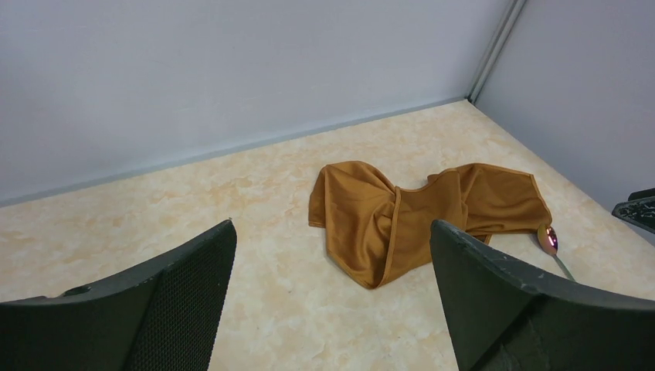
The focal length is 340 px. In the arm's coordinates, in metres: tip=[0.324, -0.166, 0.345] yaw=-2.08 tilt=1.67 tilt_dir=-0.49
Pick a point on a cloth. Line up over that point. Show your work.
Cloth: pixel (374, 216)
Going straight down, the gripper lands: below the image
Offset right in the image ~ 0.100 m
Offset up in the image ~ 0.269 m
Image right, in the arm's axes = (cos(yaw), sin(yaw)) = (cos(-2.08), sin(-2.08)) = (-0.487, -0.873)
Image up, in the arm's axes = (-sin(yaw), cos(yaw)) = (0.873, -0.487)
Move = offset right * image right + offset up * image up = 0.100 * (-0.487, -0.873) + 0.269 * (0.873, -0.487) = (0.186, -0.218) m
Goal = tip + move = (0.324, -0.166) + (0.186, -0.218) = (0.510, -0.384) m
Length of the move = sqrt(0.186**2 + (-0.218)**2) = 0.287 m
Lined up already (within 0.02 m)? 0.287 >= 0.02, so no
